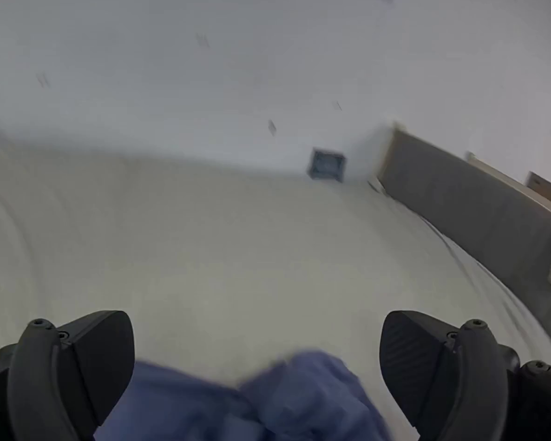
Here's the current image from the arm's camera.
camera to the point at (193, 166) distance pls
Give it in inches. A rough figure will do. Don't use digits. Thirty-six inches.
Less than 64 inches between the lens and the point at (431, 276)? Yes.
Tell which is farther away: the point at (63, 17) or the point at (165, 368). The point at (63, 17).
